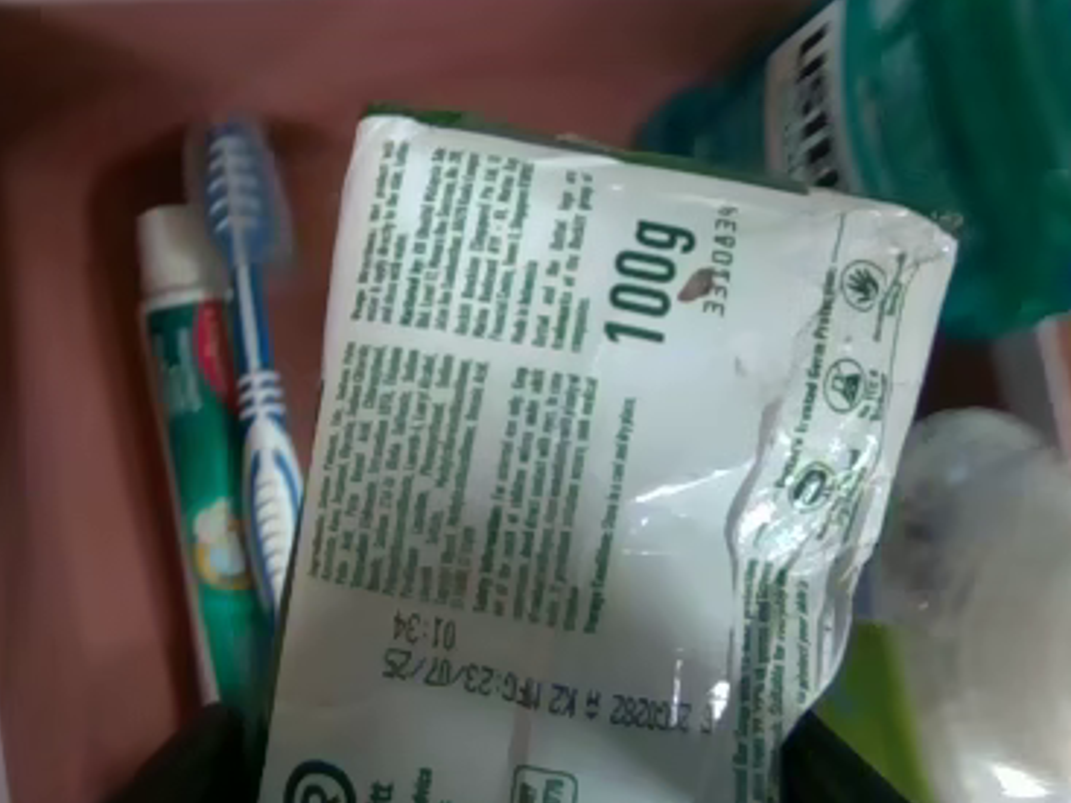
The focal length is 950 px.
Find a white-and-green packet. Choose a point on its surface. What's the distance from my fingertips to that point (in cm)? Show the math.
Where the fingertips would meet: pixel (502, 753), depth ≈ 9.5 cm
White-and-green packet: pixel (628, 325), depth ≈ 8.3 cm
Forward = object depth − fingertip depth = 8.3 − 9.5 = -1.2 cm
Right of the fingertips ≈ 1.1 cm
Down from the fingertips ≈ -4.2 cm
Distance = √(forward² + right² + down²) = √((-1.2)² + 1.1² + (-4.2)²) = 4.5 cm
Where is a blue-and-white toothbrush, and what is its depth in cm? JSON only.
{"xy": [237, 179], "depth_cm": 20.5}
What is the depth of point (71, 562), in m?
0.215
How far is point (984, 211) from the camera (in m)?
0.143
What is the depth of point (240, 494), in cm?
20.8
